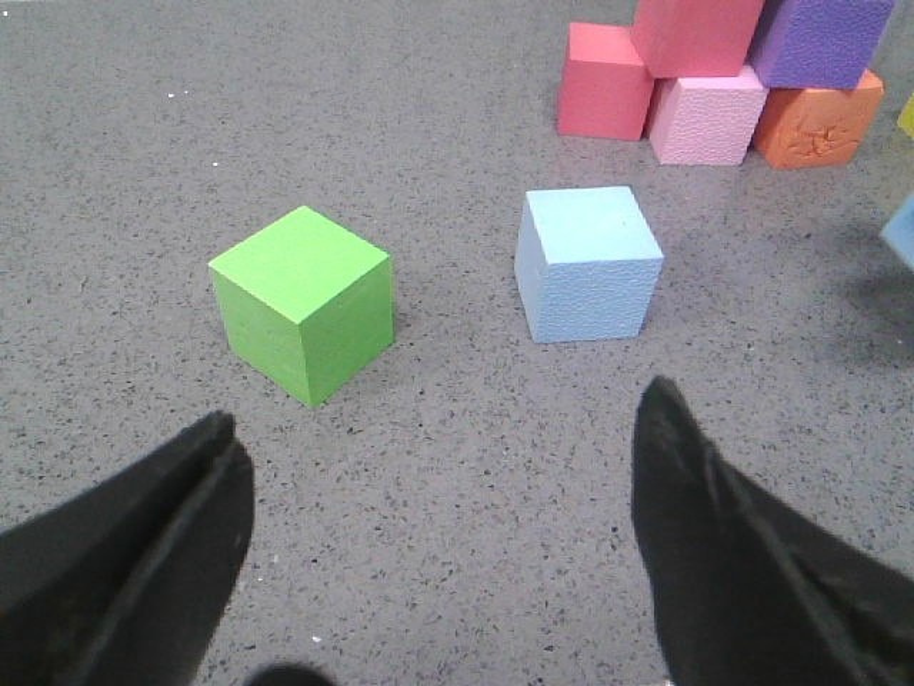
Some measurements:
1. will need to grip the bright green foam cube @ x=303, y=289, how wide is it
Measure in centimeters.
approximately 9 cm
2. Give the depth of the bright green foam cube @ x=303, y=289 relative to the camera. Measure in centimeters.
approximately 31 cm
